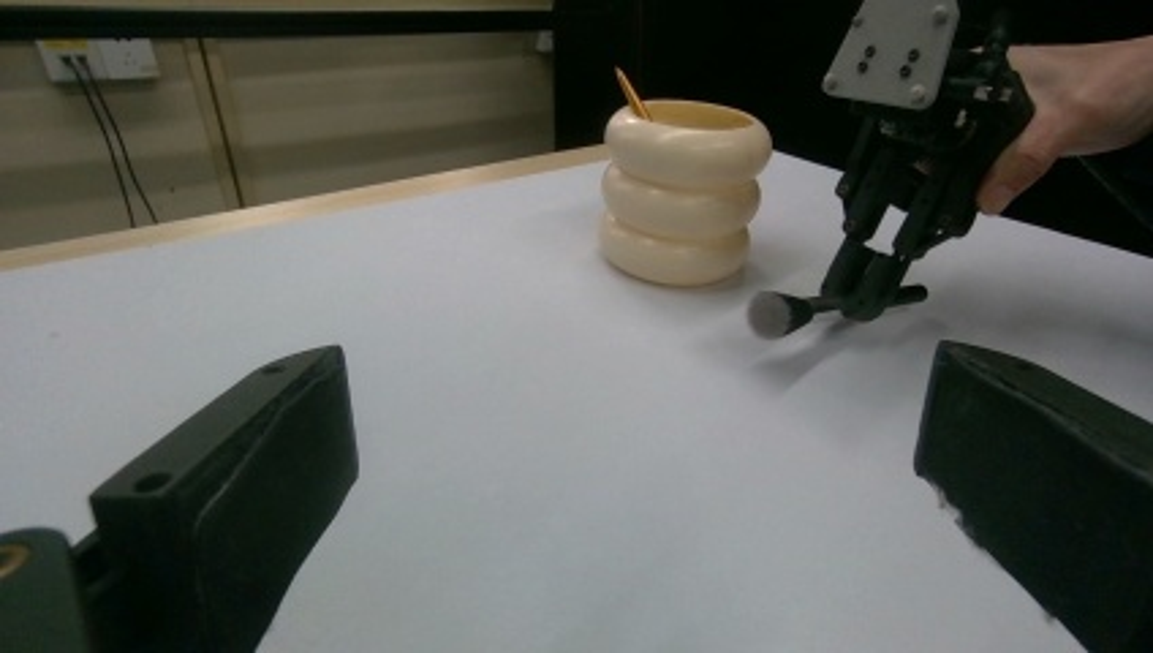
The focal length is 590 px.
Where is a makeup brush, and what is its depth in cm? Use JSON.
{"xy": [800, 306], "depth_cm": 28.8}
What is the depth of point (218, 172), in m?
1.375
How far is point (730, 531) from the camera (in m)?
0.216
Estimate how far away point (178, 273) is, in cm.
35.2
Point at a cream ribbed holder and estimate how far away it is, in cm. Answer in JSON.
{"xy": [681, 191], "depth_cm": 34.2}
